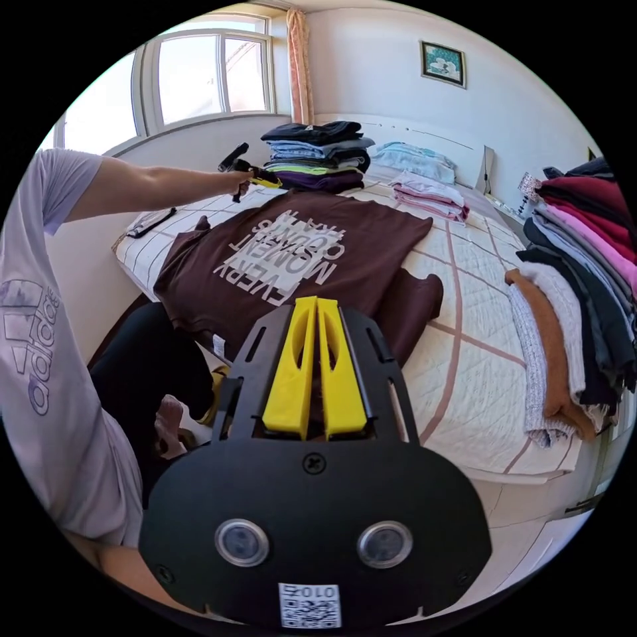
What's the distance from my viewpoint to point (326, 194)?
roughly 540 mm
Kindly provide the distance between point (237, 247) and point (326, 194).
roughly 388 mm
In three-dimensional space, how far apart are point (312, 209) and point (330, 164)?
roughly 249 mm
Which of the two, point (312, 209) or point (423, 322), is further from the camera?
point (312, 209)
Point (330, 164) is how far from the camera?
roughly 497 mm
How far is point (237, 247) from me, looking through this camera?
roughly 351 mm
does point (203, 237) exceed 180 mm in distance from the camera
Yes or no?
yes
